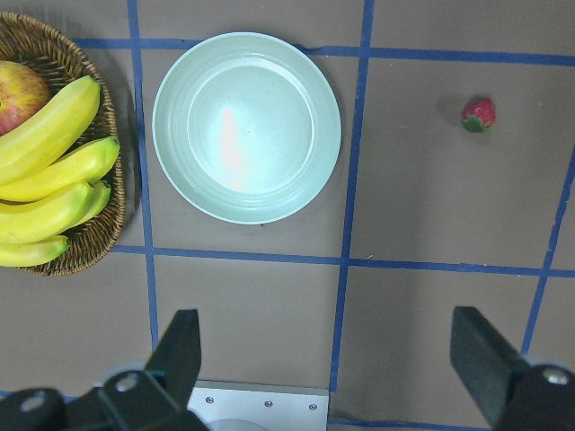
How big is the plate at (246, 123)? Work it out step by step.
Actual size ≈ 19.7 cm
Edges: (247, 32), (247, 224)
Size in the image = 224 - 32 = 192 px
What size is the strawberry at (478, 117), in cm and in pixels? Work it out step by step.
Actual size ≈ 3.0 cm
Edges: (473, 103), (484, 130)
Size in the image = sqrt((484 - 473)^2 + (130 - 103)^2) = 29 px
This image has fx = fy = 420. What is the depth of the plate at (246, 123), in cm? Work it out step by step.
Distance = focal length * actual size / size in the image = 420 * 19.7 / 192 = 43.1 cm
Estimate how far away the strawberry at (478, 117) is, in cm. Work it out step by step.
Distance = focal length * actual size / size in the image = 420 * 3.0 / 29 = 43.4 cm
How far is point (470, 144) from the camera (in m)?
0.455
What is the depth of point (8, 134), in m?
0.394
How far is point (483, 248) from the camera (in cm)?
49.2
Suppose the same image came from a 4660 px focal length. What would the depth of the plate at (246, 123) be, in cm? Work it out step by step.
Distance = focal length * actual size / size in the image = 4660 * 19.7 / 192 = 478.1 cm
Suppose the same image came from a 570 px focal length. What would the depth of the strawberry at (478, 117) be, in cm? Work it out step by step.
Distance = focal length * actual size / size in the image = 570 * 3.0 / 29 = 59.0 cm
